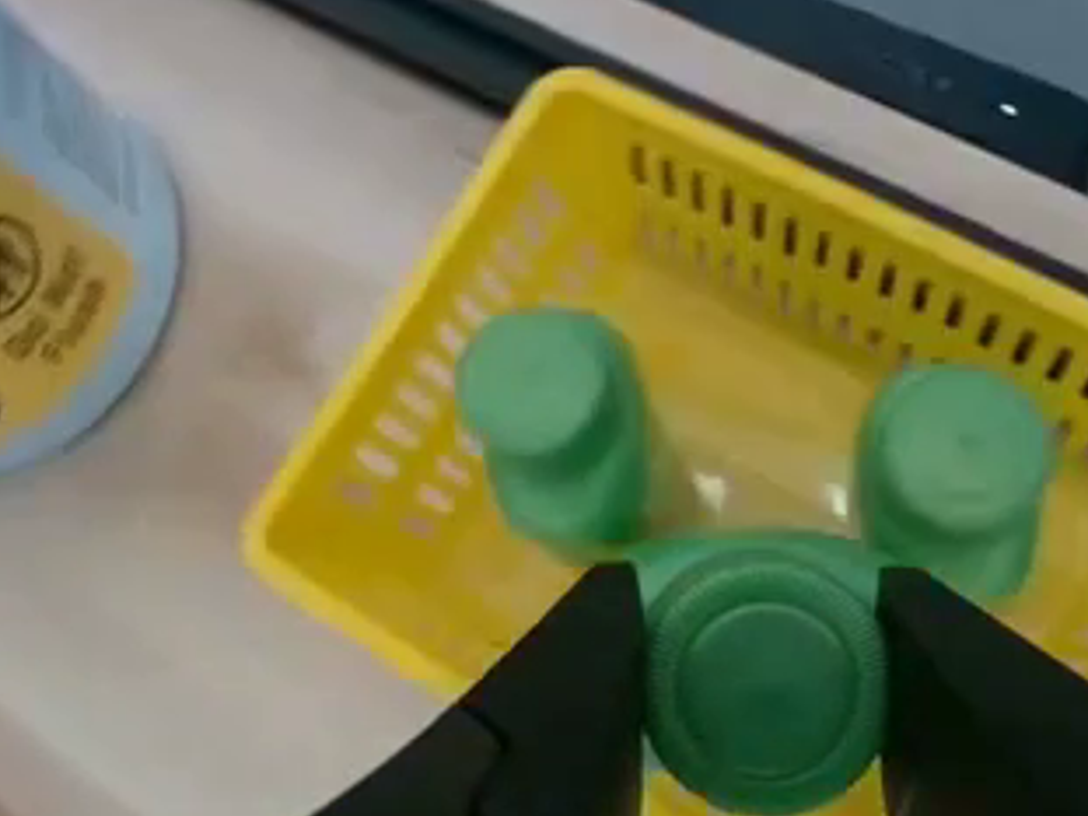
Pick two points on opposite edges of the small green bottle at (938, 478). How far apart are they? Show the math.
Actual size ~ 2.4 cm
Endpoints: (857, 463), (1039, 498)
Size in pixels = sqrt((1039 - 857)**2 + (498 - 463)**2) = 185 px
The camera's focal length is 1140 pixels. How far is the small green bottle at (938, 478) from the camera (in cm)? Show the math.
Distance = focal length * actual size / size in pixels = 1140 * 2.4 / 185 = 14.8 cm
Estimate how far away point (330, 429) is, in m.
0.209
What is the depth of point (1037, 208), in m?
0.255
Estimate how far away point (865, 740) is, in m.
0.093
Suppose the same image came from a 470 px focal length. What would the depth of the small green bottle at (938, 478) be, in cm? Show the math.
Distance = focal length * actual size / size in pixels = 470 * 2.4 / 185 = 6.1 cm
